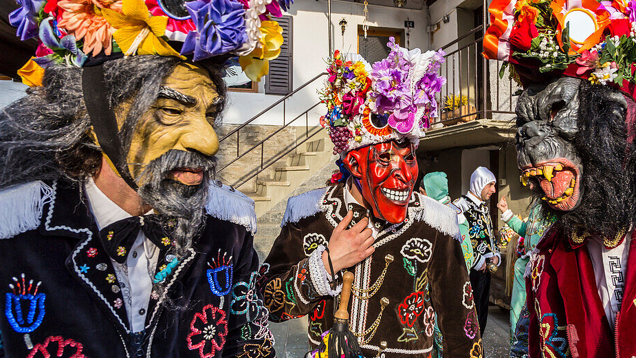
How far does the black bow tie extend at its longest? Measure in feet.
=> Estimated 0.4 feet.
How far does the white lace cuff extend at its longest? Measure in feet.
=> Estimated 0.4 feet.
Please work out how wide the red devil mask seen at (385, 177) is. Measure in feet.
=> Around 0.6 feet, I'd say.
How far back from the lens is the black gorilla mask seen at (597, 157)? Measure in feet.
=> About 3.0 feet.
